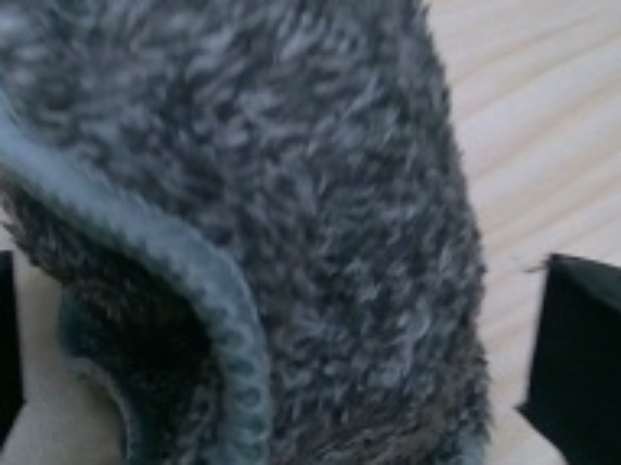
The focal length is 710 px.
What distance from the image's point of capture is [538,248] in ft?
0.574

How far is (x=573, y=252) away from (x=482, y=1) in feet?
0.283

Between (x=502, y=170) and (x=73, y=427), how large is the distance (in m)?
0.121

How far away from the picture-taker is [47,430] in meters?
0.125

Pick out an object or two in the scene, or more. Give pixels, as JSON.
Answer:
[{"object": "cloth", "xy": [258, 177]}]

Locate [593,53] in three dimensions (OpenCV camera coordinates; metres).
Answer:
(0.081, -0.052, 0.219)

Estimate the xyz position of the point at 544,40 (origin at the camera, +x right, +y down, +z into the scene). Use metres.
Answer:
(0.067, -0.055, 0.217)

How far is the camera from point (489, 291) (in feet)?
0.542

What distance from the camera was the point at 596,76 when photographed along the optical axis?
21.3 centimetres

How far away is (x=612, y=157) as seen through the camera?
0.647 ft

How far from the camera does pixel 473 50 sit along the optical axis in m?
0.208

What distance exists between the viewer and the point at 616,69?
0.217 meters

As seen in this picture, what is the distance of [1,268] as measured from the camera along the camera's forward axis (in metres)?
0.086
